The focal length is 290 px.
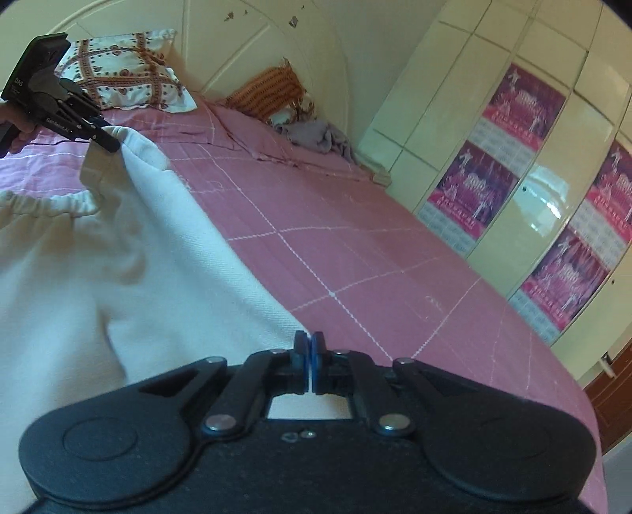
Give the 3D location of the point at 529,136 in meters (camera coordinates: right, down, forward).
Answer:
(1.379, -0.826, 1.307)

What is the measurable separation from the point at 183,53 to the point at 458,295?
49.14 inches

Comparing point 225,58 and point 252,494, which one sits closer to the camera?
point 252,494

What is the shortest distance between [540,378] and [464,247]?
123.9cm

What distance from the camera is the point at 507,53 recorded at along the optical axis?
120.3cm

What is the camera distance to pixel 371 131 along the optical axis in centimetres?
198.5

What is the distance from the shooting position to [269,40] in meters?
0.98

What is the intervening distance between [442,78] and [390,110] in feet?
1.54

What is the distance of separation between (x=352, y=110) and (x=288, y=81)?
2.477ft

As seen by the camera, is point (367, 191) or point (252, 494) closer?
point (252, 494)

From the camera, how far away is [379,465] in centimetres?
4.4

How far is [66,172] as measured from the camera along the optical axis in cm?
36.6

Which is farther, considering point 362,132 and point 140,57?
point 362,132

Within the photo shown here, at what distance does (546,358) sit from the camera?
30.34 inches

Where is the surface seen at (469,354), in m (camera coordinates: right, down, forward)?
(0.334, 0.178, 0.523)

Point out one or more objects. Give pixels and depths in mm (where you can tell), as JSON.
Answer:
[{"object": "grey garment", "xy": [316, 136], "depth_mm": 1227}, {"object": "pants", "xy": [98, 276]}, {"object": "elastic waistband", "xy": [43, 206]}, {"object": "orange cushion", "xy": [273, 92], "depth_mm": 1083}, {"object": "patterned pillow", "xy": [130, 71], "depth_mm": 565}]

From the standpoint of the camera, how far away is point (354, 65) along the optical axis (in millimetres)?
1406

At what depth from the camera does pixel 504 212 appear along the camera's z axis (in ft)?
4.98
